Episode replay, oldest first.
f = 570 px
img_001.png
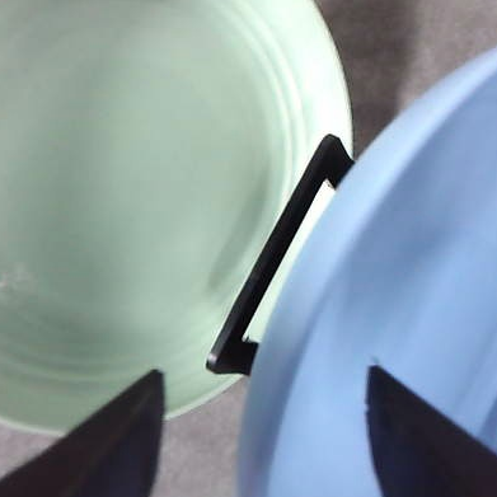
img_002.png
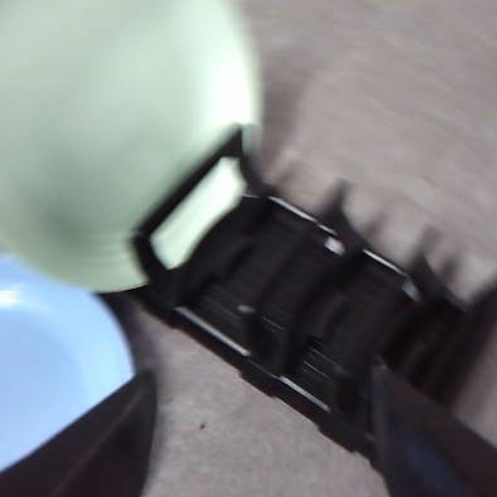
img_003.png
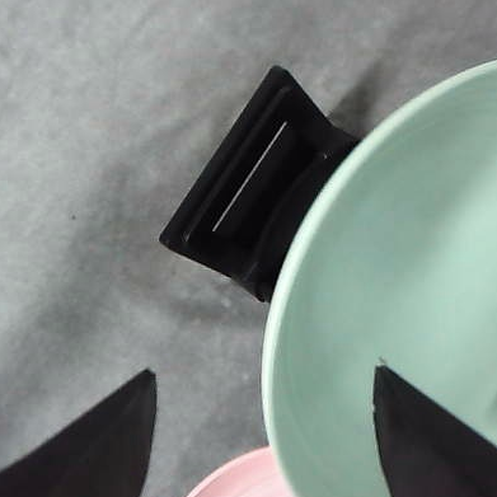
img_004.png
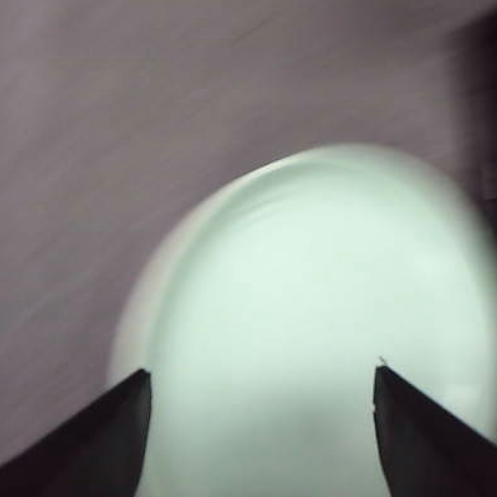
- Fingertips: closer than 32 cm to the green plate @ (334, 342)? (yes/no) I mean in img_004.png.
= Yes
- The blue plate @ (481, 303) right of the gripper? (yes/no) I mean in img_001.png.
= Yes
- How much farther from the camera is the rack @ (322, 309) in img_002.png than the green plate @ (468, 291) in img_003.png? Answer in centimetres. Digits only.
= 11.7
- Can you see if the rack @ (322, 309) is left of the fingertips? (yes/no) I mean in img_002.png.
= No
